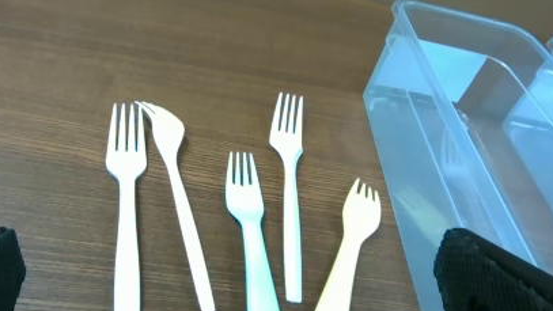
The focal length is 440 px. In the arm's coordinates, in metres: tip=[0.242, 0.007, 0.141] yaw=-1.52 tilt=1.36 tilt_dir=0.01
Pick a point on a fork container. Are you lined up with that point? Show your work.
Fork container: pixel (521, 128)
Where the gripper would land if lowered vertically: below the picture
Gap right in the picture ≈ 0.321 m
Gap up in the picture ≈ 0.262 m
Picture right, in the arm's axes = (cos(yaw), sin(yaw)) = (cos(-1.52), sin(-1.52)) = (0.051, -0.999)
Picture up, in the arm's axes = (-sin(yaw), cos(yaw)) = (0.999, 0.051)
Move = gap right · picture right + gap up · picture up = 0.321 · (0.051, -0.999) + 0.262 · (0.999, 0.051) = (0.278, -0.307) m
New position = tip + move = (0.242, 0.007) + (0.278, -0.307) = (0.520, -0.300) m
Distance to move = √(0.278² + (-0.307)²) = 0.414 m
Lined up (within 0.02 m)? 0.414 ≥ 0.02, so no
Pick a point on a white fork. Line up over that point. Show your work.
White fork: pixel (284, 137)
Where the gripper would land if lowered vertically: below the picture
Gap right in the picture ≈ 0.075 m
Gap up in the picture ≈ 0.200 m
Picture right, in the arm's axes = (cos(yaw), sin(yaw)) = (cos(-1.52), sin(-1.52)) = (0.051, -0.999)
Picture up, in the arm's axes = (-sin(yaw), cos(yaw)) = (0.999, 0.051)
Move = gap right · picture right + gap up · picture up = 0.075 · (0.051, -0.999) + 0.200 · (0.999, 0.051) = (0.204, -0.065) m
New position = tip + move = (0.242, 0.007) + (0.204, -0.065) = (0.446, -0.058) m
Distance to move = √(0.204² + (-0.065)²) = 0.214 m
Already lined up (within 0.02 m)? 0.214 ≥ 0.02, so no
